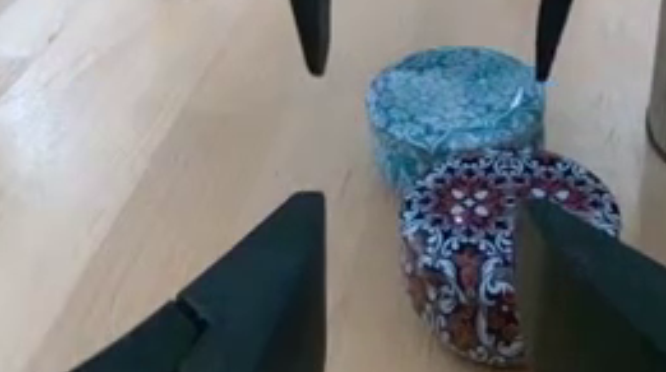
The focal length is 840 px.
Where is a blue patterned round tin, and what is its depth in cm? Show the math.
Location: (452, 100)
Opposite edges: (372, 134), (535, 81)
Size in pixels = √((535 − 372)² + (134 − 81)²) = 171 px
True size ≈ 5.8 cm
Distance = focal length × true size / size in pixels = 840 × 5.8 / 171 = 28.5 cm
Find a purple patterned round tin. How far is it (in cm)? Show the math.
Location: (460, 210)
Opposite edges: (428, 325), (555, 155)
Size in pixels = √((555 − 428)² + (325 − 155)²) = 212 px
True size ≈ 6.2 cm
Distance = focal length × true size / size in pixels = 840 × 6.2 / 212 = 24.6 cm
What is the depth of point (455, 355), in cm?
24.3
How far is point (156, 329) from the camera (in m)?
0.069
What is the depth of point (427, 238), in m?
0.230
